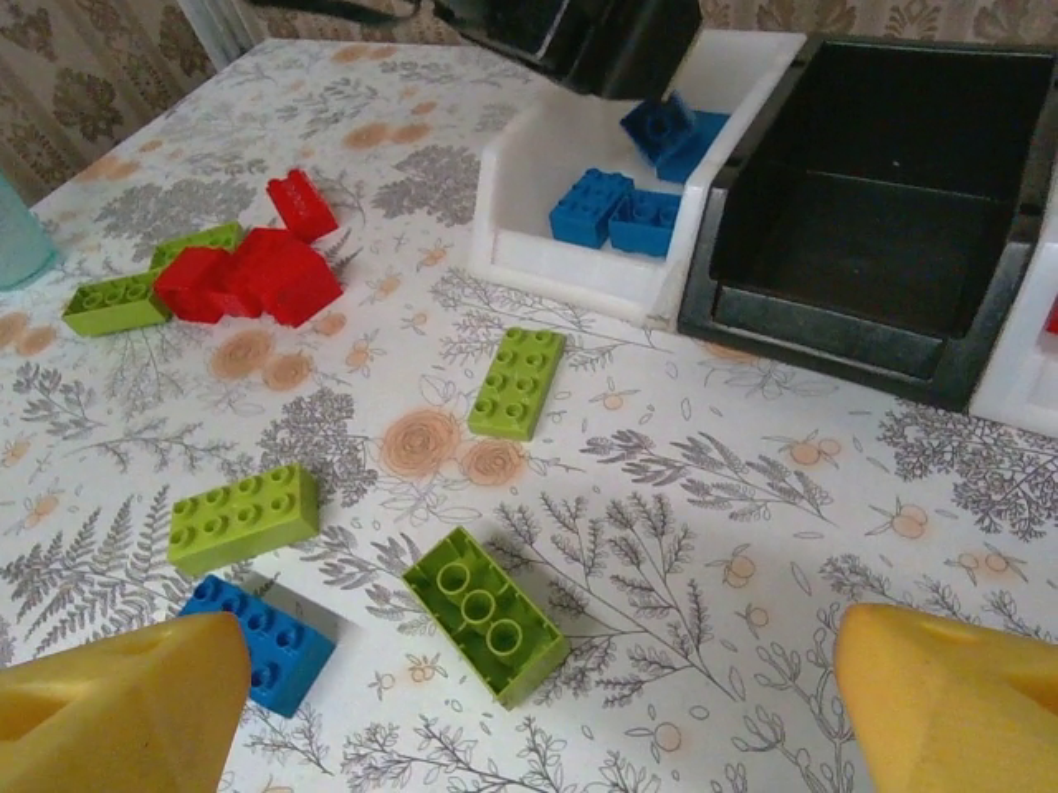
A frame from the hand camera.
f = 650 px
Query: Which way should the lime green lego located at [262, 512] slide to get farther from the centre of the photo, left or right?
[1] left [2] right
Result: 1
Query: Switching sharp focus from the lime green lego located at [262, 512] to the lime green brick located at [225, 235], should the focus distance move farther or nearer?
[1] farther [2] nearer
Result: 1
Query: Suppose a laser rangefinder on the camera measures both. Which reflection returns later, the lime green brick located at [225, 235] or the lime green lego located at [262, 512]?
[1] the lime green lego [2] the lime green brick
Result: 2
